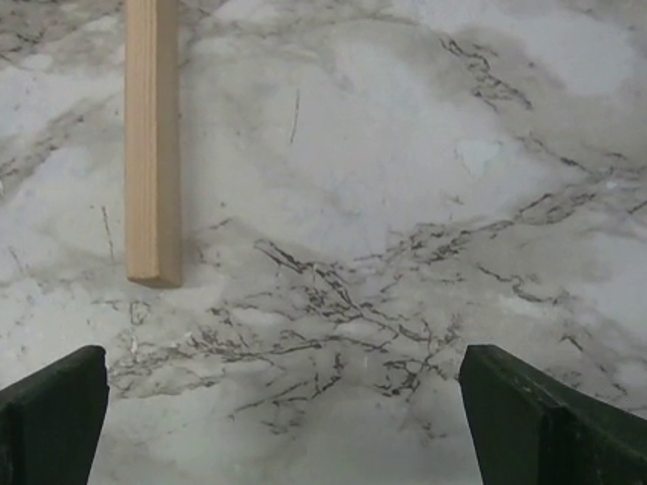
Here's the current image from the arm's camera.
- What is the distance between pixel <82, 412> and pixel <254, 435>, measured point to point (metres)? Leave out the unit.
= 0.091
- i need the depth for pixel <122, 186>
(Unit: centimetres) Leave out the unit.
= 23.2
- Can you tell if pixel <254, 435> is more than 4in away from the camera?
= Yes.
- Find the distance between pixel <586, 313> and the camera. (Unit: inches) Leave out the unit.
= 8.2
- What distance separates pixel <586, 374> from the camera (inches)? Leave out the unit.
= 8.0
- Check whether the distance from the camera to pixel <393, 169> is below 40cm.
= Yes.
